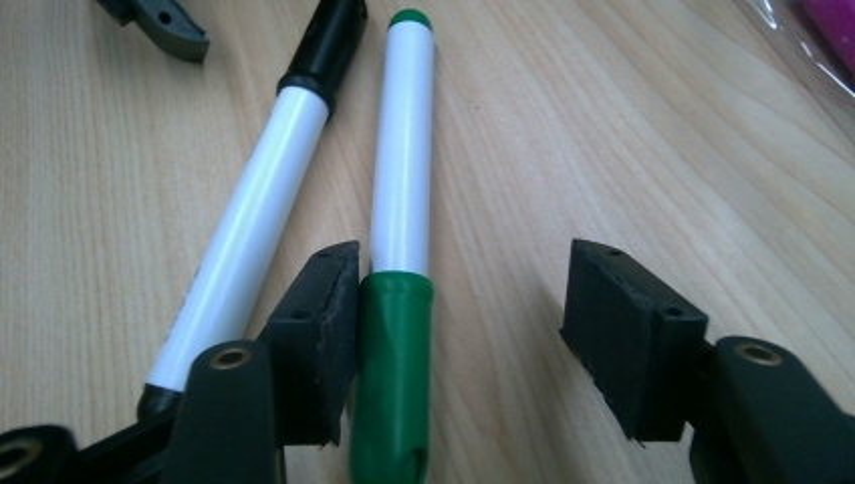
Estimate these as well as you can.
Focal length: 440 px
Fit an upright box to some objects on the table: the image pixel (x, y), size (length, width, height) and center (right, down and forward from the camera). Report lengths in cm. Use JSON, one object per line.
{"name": "black plastic part", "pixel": [640, 341], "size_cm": [4.0, 1.2, 3.8], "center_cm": [3.8, 1.8, 8.8]}

